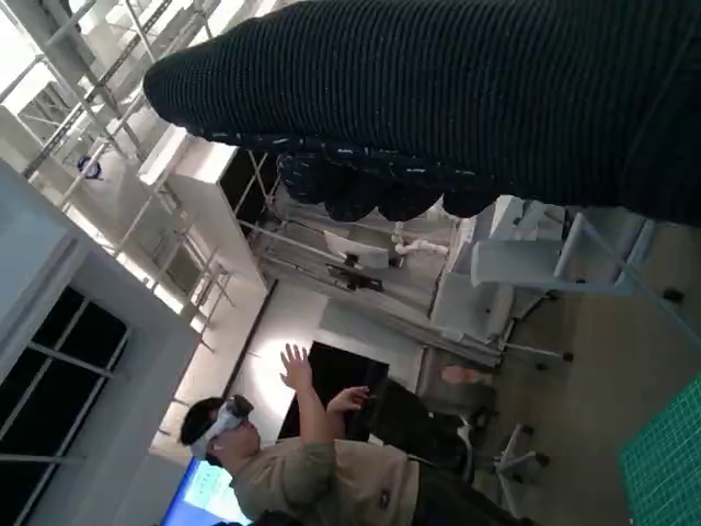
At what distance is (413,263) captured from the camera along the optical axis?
486.7 cm

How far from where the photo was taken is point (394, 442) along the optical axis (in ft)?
8.623

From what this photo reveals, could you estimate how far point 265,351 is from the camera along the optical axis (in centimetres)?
464.3

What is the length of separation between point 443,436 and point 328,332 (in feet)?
7.381

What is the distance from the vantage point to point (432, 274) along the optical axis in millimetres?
4801

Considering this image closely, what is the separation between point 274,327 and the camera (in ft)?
15.601

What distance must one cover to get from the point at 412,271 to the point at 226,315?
2.067 meters

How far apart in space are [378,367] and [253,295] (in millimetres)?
1563

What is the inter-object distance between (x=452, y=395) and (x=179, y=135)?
3.315 metres

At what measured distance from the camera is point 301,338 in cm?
470.8

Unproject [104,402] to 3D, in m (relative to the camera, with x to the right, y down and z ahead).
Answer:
(-1.772, 1.022, 3.173)

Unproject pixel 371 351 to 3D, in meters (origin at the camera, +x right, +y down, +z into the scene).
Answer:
(0.236, 0.943, 4.635)

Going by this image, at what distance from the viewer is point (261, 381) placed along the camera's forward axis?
177.54 inches

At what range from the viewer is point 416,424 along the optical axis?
266.9cm
